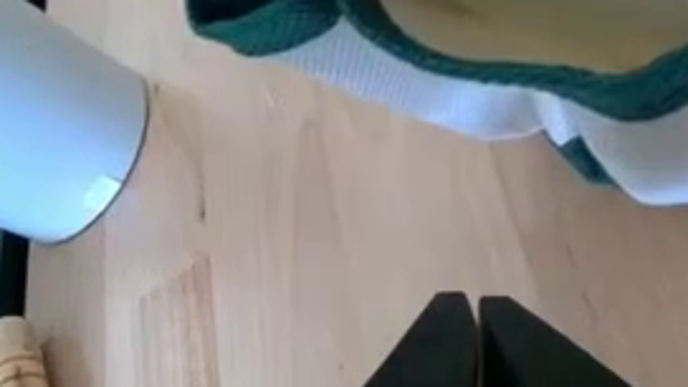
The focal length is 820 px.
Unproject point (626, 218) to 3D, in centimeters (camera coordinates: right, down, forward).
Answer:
(6.0, 0.5, 17.0)

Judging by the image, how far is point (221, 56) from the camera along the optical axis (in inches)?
11.30

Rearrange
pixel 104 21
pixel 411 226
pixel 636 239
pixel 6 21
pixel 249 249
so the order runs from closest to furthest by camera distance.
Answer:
pixel 636 239
pixel 411 226
pixel 249 249
pixel 6 21
pixel 104 21

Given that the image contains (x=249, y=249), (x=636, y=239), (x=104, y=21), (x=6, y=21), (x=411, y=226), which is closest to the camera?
(x=636, y=239)

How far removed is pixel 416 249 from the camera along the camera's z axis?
0.202 meters

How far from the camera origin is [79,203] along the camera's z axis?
28.6 cm

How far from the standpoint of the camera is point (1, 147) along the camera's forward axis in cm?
26.2

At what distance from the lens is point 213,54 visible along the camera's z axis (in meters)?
0.289

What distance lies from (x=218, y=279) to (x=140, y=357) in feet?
0.116

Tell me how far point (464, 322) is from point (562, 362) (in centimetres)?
1.5

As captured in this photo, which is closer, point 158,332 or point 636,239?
point 636,239

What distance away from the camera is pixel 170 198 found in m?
0.272

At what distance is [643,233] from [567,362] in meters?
0.093

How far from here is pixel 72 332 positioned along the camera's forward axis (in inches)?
10.88

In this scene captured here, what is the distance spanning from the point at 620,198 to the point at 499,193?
0.031 m

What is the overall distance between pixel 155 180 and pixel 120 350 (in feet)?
0.189

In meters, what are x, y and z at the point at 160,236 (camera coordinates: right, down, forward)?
(-0.058, 0.014, 0.268)

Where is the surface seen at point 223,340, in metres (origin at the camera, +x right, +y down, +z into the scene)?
(-0.033, 0.041, 0.231)

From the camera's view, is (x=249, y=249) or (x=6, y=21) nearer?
(x=249, y=249)

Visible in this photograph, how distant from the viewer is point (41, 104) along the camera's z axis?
0.876 ft

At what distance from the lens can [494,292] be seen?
0.183 meters

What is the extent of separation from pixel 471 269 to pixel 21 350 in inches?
6.18
